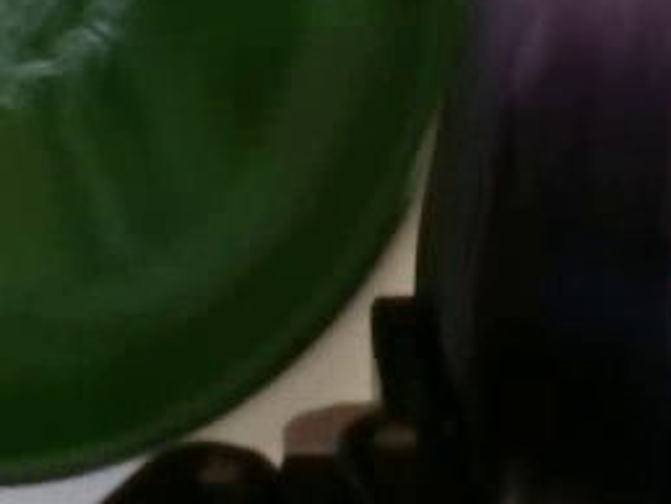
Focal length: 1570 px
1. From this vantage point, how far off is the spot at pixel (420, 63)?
approx. 30.8 centimeters
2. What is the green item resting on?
A pale surface
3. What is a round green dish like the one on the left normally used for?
Holding or serving food
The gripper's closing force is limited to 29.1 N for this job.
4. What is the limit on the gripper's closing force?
The closing force is limited to 29.1 N.
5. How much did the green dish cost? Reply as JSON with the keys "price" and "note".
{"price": null, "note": "The price can't be told from the photo."}
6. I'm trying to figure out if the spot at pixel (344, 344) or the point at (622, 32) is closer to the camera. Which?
the point at (622, 32)
